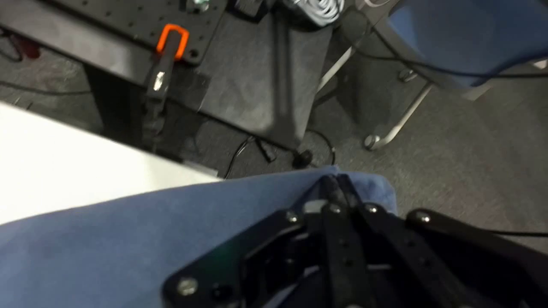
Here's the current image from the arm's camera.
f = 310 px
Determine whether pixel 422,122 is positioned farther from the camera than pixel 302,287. yes
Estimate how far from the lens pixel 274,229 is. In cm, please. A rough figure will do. 11 centimetres
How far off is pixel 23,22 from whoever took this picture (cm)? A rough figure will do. 33 centimetres
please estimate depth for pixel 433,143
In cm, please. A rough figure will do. 141 centimetres
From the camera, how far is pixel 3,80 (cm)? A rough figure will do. 97 centimetres
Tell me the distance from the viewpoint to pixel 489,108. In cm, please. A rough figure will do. 161 centimetres
